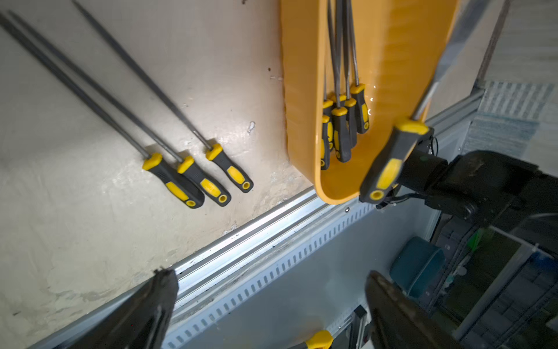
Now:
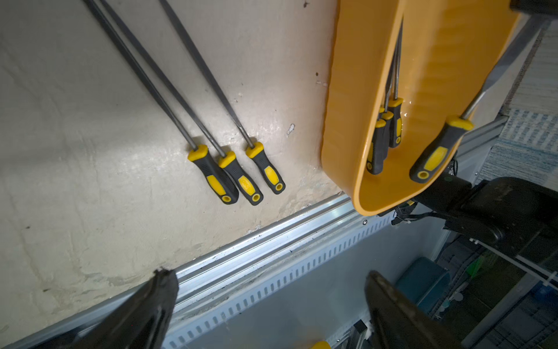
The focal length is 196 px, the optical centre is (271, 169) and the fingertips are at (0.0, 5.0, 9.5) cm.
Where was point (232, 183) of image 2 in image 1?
[194, 187]
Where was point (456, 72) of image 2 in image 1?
[413, 52]
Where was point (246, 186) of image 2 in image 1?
[210, 188]
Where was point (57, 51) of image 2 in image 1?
out of view
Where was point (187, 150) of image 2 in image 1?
[142, 160]
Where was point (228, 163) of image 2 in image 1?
[186, 167]
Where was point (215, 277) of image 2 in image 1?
[197, 280]
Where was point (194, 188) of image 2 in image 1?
[157, 196]
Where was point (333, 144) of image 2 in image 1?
[295, 137]
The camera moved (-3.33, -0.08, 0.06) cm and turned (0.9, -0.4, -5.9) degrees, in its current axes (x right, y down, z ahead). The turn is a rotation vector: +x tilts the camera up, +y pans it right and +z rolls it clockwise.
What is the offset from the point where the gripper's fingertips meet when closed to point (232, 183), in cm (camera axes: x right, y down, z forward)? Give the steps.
Match in image 1: (194, 187)
Lens distortion: small
With the camera's turn undone = (194, 187) rotated by (-0.9, 0.4, 5.9) degrees = (194, 182)
Parallax in x = 194 - 232 = -38 px
Pixels from centre = 194 - 271 = -77 px
Depth = (focal length * move right - pixels from centre * move ahead) / parallax = (196 * (-3.33) - (-77) * 0.06) / (-38) = (-652.68 - (-4.62)) / (-38) = -648.06 / (-38) = 17.1 cm
Right of the camera = (x - centre x) * depth / focal length = (232 - 271) * 17.1 / 196 = -3.4 cm
Down from the camera = (y - centre y) * depth / focal length = (183 - 169) * 17.1 / 196 = 1.2 cm
Offset = (right, down, depth) - fingertips = (-3.4, 1.2, 17.1) - (0.0, 5.0, 9.5) = (-3.4, -3.8, 7.6) cm
Between the fingers? no
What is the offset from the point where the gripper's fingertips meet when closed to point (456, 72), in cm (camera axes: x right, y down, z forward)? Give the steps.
Match in image 1: (413, 52)
Lens distortion: small
With the camera's turn undone = (413, 52) rotated by (-0.9, 0.4, 5.9) degrees = (425, 71)
Parallax in x = 425 - 456 = -31 px
Pixels from centre = 425 - 271 = 154 px
Depth = (focal length * move right - pixels from centre * move ahead) / parallax = (196 * (-3.33) - 154 * 0.06) / (-31) = (-652.68 - 9.24) / (-31) = -661.92 / (-31) = 21.4 cm
Right of the camera: about 20.4 cm
Down from the camera: about -10.0 cm
Offset = (right, down, depth) - fingertips = (20.4, -10.0, 21.4) - (0.0, 5.0, 9.5) = (20.4, -15.0, 11.9) cm
Between the fingers? no
